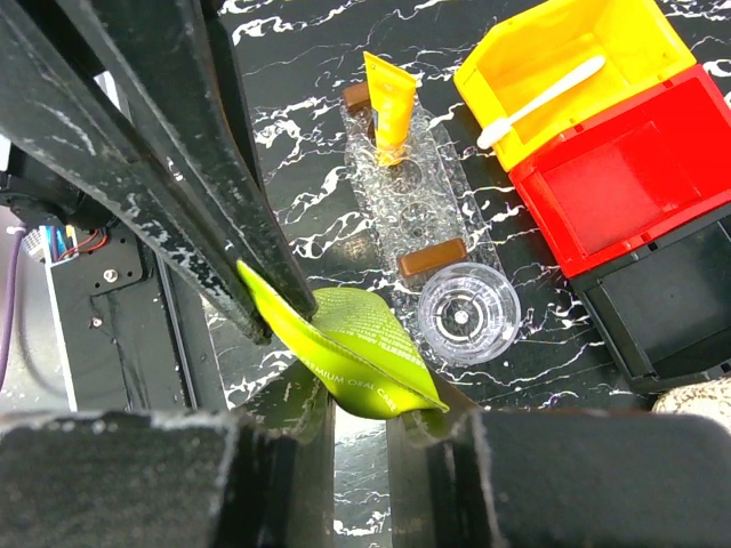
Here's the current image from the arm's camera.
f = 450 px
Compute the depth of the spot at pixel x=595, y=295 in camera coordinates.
16.2 inches
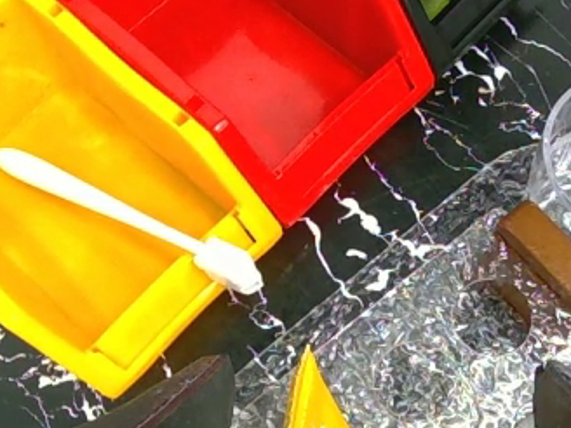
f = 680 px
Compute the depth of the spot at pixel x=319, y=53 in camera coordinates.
16.8 inches
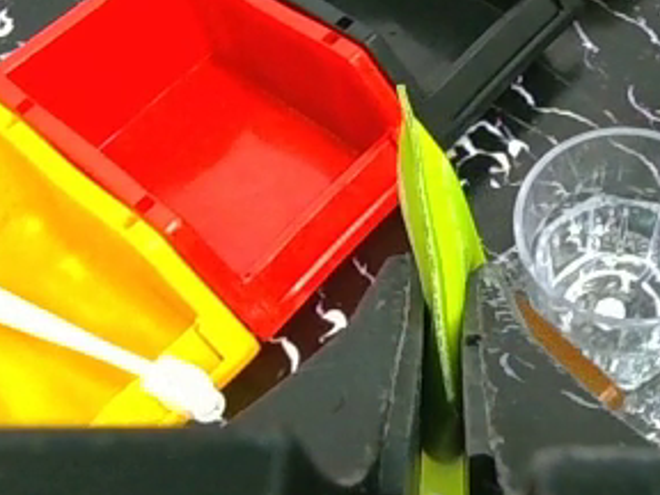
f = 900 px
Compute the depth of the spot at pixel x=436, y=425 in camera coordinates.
4.8 inches
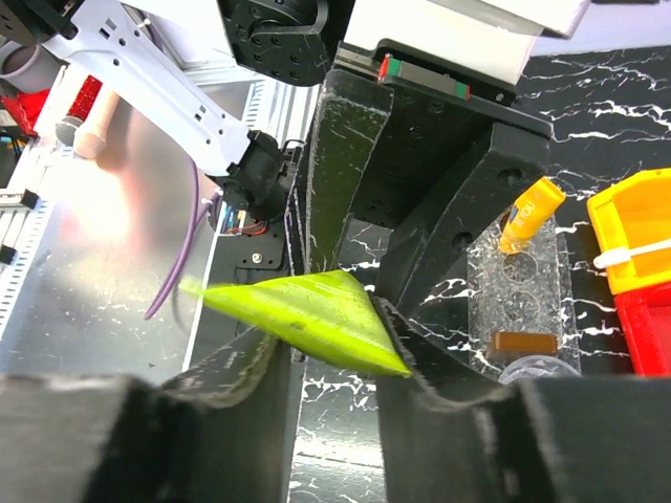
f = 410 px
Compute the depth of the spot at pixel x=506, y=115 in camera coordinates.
5.2 inches
